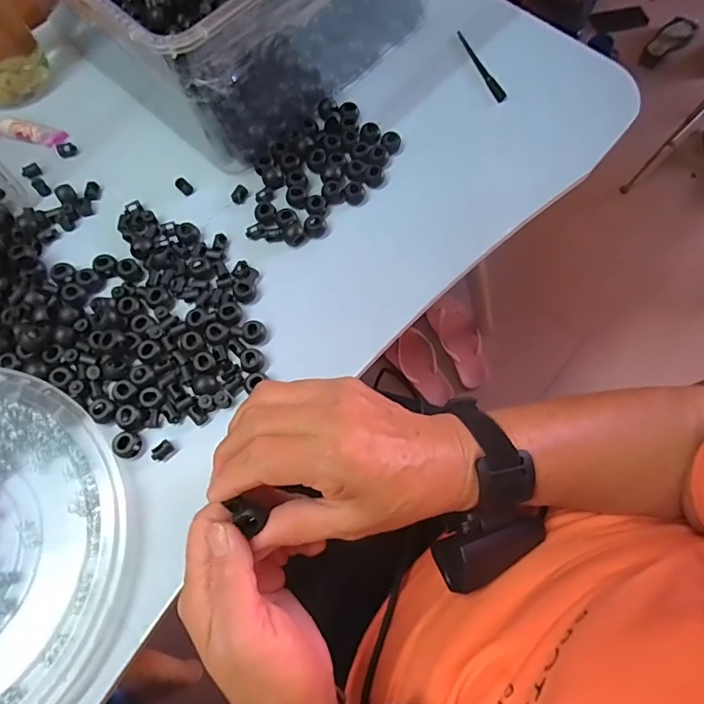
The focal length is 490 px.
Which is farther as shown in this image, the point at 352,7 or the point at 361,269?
the point at 361,269

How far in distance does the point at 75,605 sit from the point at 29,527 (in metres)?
0.059

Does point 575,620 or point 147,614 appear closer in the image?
point 575,620

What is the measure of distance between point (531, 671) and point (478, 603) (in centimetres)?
7.0

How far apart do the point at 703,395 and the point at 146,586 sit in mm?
371

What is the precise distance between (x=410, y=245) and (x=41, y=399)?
1.344 feet

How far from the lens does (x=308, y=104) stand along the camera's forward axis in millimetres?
428

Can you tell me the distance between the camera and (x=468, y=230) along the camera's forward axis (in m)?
0.552

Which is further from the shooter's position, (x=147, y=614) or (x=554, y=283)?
(x=554, y=283)

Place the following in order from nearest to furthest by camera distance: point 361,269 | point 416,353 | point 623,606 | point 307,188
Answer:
1. point 623,606
2. point 307,188
3. point 361,269
4. point 416,353

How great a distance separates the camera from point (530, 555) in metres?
0.307

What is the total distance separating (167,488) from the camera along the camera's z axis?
0.328 meters

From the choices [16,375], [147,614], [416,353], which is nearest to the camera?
[147,614]

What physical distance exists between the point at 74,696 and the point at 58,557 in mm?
77

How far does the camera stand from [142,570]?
12.09 inches

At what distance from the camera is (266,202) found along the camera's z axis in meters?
0.397

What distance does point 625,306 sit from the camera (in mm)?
1238

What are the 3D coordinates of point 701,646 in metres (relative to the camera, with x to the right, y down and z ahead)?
(0.121, 0.102, 0.170)

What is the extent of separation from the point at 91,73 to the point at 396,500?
1.540ft

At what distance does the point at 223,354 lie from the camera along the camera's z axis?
0.353 m

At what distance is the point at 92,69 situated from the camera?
1.482 feet

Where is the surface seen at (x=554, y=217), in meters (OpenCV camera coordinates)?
(0.487, -0.322, 1.177)

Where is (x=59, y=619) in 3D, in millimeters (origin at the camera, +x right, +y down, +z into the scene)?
(-173, 158, 290)
